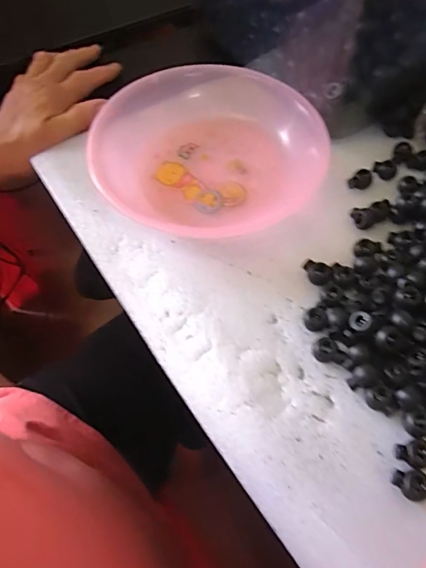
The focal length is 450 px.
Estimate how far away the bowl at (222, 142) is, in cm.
38.4
